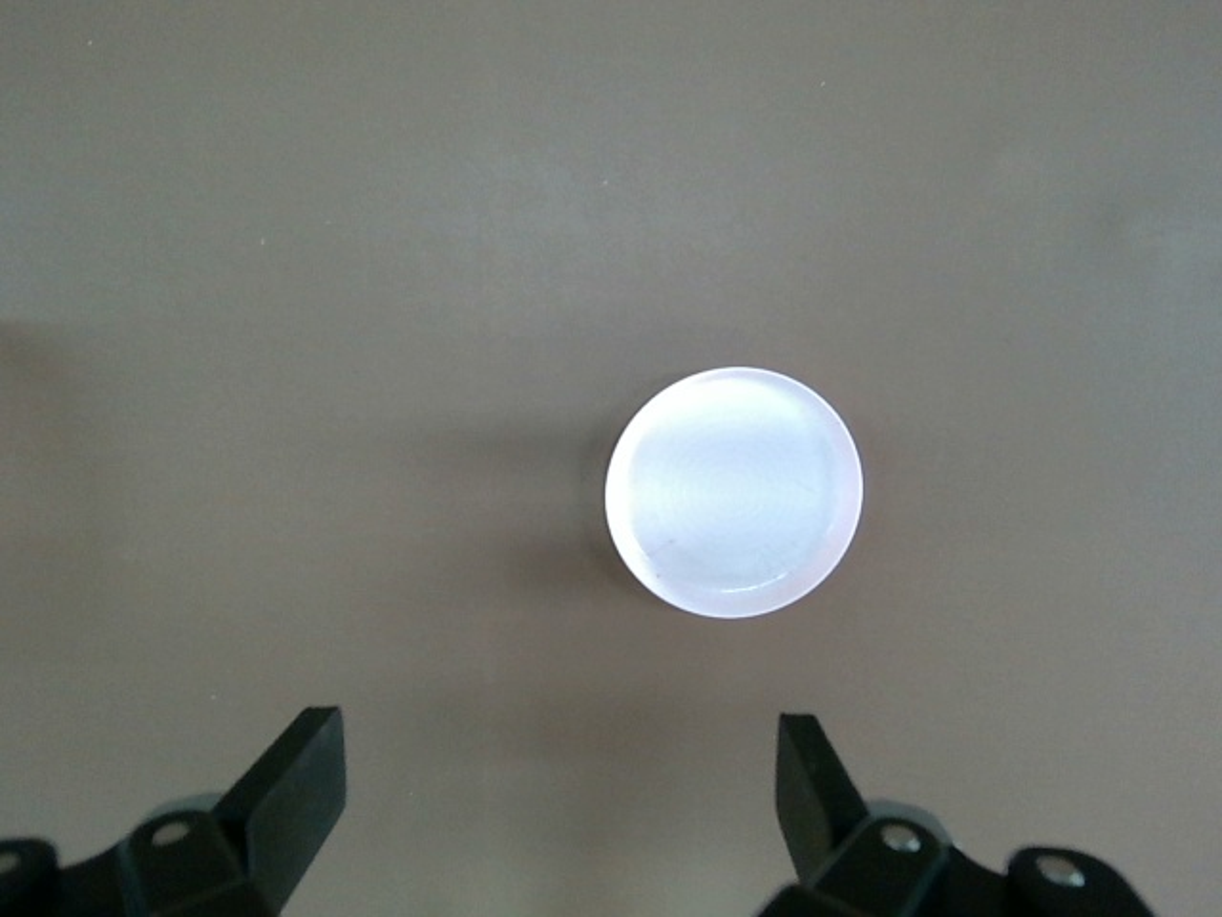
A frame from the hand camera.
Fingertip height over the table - 38.5cm.
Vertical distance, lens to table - 53.4cm.
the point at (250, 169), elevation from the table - 0.0cm.
